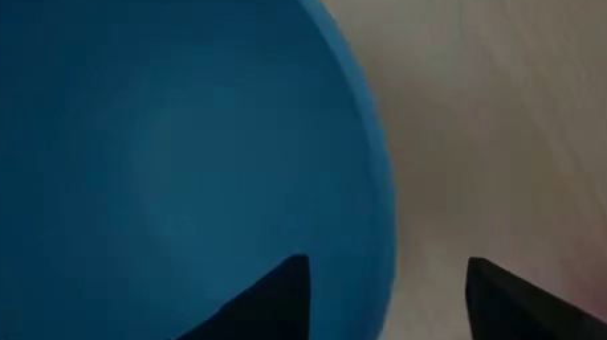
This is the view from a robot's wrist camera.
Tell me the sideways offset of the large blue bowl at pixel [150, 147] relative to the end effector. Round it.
8 cm left
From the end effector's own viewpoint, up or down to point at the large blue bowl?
Up
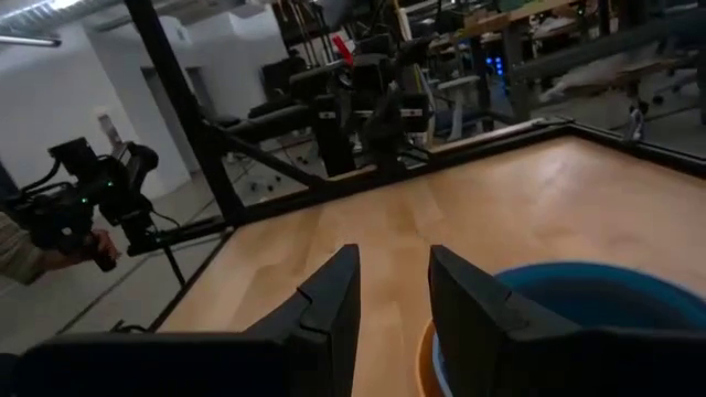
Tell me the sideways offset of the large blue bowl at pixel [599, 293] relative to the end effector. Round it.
15 cm right
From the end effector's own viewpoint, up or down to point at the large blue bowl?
Down
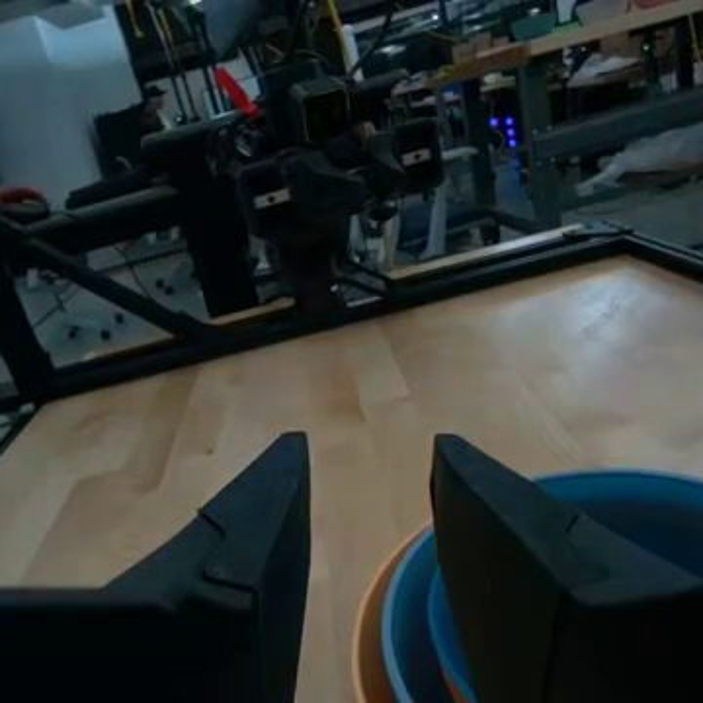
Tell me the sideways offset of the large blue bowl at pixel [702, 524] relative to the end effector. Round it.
14 cm right
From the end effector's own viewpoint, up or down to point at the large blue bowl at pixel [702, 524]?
Down
